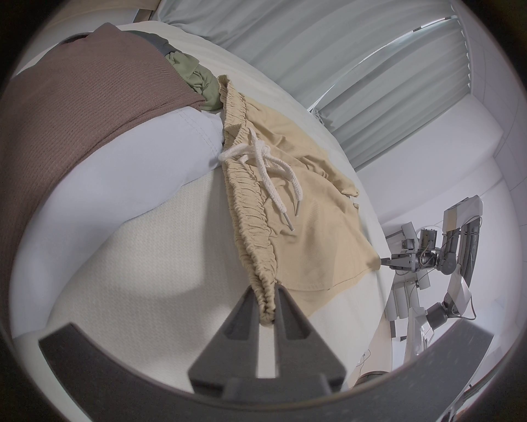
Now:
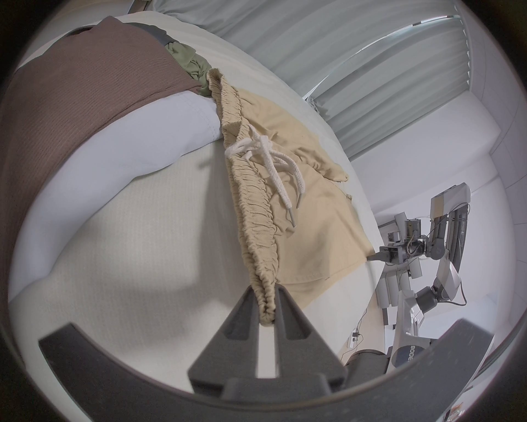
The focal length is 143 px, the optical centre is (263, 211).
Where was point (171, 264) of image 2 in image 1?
[174, 318]
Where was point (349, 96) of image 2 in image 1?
[354, 106]
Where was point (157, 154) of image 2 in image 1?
[151, 189]
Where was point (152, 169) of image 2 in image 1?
[146, 208]
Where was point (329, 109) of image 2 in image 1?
[334, 120]
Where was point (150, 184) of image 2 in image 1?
[144, 224]
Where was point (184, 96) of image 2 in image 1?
[183, 113]
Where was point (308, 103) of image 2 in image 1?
[313, 114]
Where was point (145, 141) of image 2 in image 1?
[136, 173]
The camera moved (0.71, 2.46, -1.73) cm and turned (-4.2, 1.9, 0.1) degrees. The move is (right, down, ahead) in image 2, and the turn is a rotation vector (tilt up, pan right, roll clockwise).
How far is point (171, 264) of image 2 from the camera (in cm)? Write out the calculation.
Same point in image 1: (174, 318)
Lens distortion: too large to triangulate
Estimated depth ≈ 8.6 cm
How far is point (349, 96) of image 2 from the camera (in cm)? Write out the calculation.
Same point in image 1: (354, 106)
Lens distortion: too large to triangulate
Estimated depth ≈ 102.0 cm
